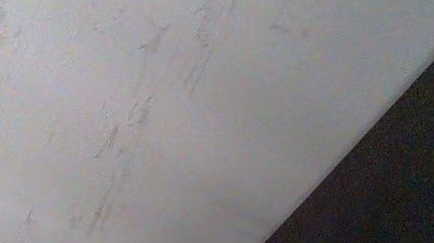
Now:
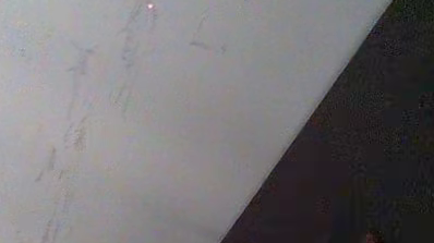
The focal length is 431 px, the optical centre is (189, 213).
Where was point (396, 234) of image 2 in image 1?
out of view
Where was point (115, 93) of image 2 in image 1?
[184, 73]
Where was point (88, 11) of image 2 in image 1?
out of view
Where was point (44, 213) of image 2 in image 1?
[99, 190]
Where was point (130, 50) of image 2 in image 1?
[205, 30]
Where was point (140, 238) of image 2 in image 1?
[192, 221]
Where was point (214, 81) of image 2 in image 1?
[289, 67]
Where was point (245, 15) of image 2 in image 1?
out of view
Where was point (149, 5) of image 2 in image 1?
out of view
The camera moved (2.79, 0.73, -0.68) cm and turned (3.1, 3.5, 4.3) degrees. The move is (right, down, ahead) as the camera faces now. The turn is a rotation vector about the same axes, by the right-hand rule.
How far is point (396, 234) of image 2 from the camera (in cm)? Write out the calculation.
In image 1: out of view, so can't triangulate
Estimated depth ~ 23.2 cm
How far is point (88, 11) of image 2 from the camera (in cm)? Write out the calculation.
In image 1: out of view, so can't triangulate
Estimated depth ~ 30.4 cm
